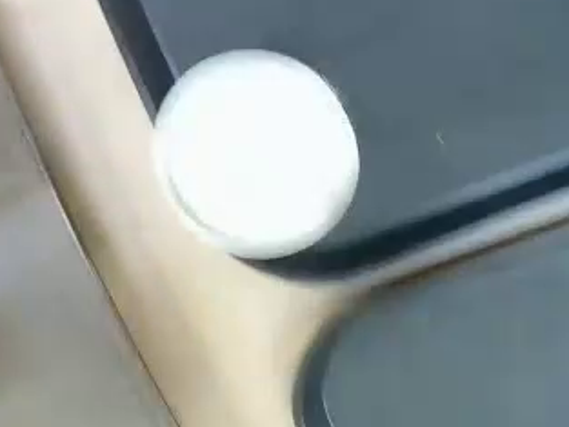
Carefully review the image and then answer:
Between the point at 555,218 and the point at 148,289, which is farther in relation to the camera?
the point at 148,289

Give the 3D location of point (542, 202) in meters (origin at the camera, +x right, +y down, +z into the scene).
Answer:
(0.114, -0.007, 0.278)

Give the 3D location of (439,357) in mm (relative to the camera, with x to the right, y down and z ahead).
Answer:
(73, 67, 299)

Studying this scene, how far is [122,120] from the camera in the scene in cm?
28.8

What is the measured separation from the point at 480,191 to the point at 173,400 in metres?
0.180

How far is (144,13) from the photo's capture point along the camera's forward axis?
274 millimetres

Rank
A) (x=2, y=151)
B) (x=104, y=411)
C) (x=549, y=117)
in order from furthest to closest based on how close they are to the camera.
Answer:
(x=104, y=411) > (x=2, y=151) > (x=549, y=117)

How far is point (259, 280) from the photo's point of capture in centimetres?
29.9

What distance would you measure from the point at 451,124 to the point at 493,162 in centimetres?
2.5

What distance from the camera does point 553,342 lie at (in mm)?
292

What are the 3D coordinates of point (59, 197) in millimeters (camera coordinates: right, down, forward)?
(-105, -9, 296)

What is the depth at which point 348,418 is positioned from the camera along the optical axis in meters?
0.310

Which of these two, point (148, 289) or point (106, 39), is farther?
point (148, 289)

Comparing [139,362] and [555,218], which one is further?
[139,362]

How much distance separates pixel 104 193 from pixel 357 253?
0.388ft

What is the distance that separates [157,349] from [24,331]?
0.233 ft

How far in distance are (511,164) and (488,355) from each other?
91 millimetres

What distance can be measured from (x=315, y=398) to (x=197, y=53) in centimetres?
16.9

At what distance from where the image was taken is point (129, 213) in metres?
0.297

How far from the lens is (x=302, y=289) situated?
0.978 feet

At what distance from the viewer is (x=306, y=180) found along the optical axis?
0.168 m

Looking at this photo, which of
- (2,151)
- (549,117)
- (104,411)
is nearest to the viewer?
(549,117)

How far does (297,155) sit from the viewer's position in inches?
6.56
